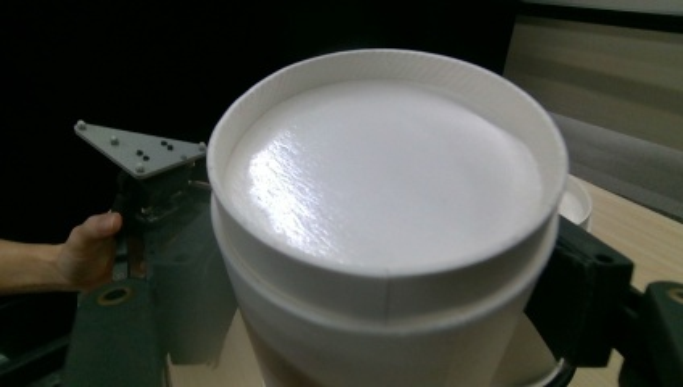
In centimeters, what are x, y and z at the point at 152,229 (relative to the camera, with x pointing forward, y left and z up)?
(27.9, 15.1, -2.9)

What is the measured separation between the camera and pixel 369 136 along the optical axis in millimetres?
80

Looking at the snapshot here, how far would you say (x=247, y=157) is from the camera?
7.6cm

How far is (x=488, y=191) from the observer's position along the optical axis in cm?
6.8

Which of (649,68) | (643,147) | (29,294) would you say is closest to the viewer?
(29,294)

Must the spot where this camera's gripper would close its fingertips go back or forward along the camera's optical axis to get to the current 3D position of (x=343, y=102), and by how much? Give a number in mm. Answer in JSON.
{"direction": "back", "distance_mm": 25}

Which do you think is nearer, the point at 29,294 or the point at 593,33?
the point at 29,294

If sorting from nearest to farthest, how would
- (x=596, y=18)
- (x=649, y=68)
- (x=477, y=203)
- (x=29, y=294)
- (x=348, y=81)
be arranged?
1. (x=477, y=203)
2. (x=348, y=81)
3. (x=29, y=294)
4. (x=596, y=18)
5. (x=649, y=68)

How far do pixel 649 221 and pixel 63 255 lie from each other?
0.65 metres

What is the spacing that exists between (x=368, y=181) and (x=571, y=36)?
66.94 inches

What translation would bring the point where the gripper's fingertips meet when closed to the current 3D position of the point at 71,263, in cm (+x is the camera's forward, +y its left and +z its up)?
(18.3, 23.8, -5.1)

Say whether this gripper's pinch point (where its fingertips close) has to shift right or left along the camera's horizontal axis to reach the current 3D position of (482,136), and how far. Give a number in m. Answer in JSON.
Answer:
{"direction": "right", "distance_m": 0.023}

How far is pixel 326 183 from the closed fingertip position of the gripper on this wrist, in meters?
0.04

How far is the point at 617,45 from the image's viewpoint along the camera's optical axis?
4.127 feet

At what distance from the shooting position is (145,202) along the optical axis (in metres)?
0.28

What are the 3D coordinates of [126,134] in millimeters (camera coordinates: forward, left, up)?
(268, 165, 46)

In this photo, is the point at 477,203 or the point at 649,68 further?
the point at 649,68

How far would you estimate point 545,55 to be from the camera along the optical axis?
58.52 inches

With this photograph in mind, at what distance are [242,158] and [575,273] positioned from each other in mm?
74

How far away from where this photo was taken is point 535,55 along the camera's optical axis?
1.52 m

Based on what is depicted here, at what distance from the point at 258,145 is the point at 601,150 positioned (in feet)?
6.21

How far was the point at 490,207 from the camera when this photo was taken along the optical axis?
0.07 metres

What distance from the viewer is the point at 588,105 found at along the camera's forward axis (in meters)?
1.43

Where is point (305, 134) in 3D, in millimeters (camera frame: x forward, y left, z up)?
(80, 8, 14)

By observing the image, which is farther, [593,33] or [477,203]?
[593,33]

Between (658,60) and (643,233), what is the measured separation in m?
1.15
